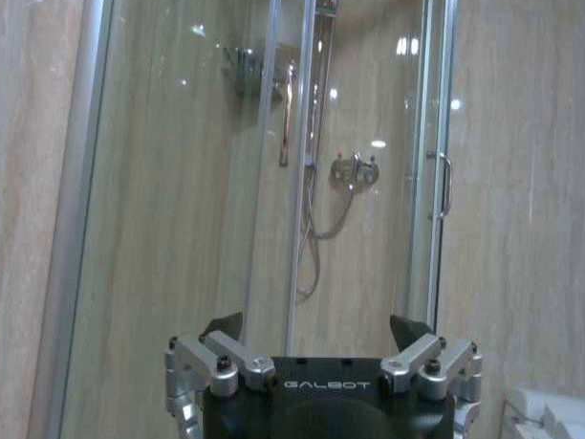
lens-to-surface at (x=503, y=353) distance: 1142 mm.
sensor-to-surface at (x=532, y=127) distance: 1187 mm.
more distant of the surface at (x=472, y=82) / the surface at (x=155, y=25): The surface at (x=472, y=82).
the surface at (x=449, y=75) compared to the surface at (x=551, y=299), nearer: The surface at (x=449, y=75).
